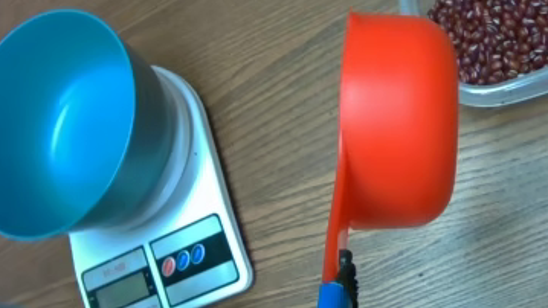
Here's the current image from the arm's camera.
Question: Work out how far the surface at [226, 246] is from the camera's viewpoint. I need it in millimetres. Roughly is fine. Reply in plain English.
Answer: 385 mm, roughly.

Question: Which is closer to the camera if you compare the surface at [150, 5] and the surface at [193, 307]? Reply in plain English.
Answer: I'd say the surface at [193, 307].

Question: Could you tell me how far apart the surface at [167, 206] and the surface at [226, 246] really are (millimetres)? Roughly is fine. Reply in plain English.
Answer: My estimate is 62 mm.

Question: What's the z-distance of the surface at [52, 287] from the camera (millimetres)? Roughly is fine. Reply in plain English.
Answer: Its depth is about 482 mm.

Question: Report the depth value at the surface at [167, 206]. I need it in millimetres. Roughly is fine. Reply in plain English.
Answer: I'd say 412 mm.

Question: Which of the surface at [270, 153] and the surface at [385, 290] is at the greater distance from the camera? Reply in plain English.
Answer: My answer is the surface at [270, 153].

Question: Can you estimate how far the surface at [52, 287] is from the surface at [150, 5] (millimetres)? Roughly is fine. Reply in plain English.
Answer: Straight line: 279 mm.

